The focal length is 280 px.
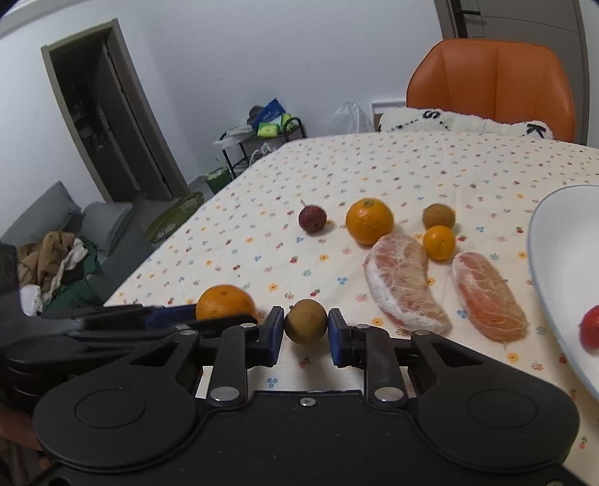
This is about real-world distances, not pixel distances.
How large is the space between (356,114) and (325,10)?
2.313 feet

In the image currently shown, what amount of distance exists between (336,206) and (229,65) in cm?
201.9

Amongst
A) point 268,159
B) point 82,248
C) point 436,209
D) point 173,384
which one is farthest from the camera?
point 82,248

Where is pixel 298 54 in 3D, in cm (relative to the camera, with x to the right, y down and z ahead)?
(-5.9, -122.4, 146.4)

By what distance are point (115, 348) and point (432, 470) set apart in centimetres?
11.3

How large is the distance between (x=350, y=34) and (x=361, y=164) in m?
1.443

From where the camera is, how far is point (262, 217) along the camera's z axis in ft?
1.028

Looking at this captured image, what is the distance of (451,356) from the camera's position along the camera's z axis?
75mm

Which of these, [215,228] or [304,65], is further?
[304,65]

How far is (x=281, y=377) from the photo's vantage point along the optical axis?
15.7 centimetres

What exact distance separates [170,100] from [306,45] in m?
1.502

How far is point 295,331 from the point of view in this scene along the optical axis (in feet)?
0.430

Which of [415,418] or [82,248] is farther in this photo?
[82,248]

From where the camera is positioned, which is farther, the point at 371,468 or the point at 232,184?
the point at 232,184

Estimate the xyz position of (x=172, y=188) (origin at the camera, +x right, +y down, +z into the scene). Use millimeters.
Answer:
(-1403, -606, 2619)

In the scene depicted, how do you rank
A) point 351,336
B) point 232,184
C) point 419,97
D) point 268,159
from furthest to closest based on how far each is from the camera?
point 419,97 > point 268,159 > point 232,184 > point 351,336

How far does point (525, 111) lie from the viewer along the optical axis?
46.2 centimetres

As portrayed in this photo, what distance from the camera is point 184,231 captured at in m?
0.348

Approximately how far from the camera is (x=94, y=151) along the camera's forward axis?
2746mm

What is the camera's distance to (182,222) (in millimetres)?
2169

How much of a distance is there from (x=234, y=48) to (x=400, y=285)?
83.19 inches

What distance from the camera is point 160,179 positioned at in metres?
2.557

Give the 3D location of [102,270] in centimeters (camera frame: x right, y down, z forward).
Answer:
(-109.0, 12.3, 119.0)
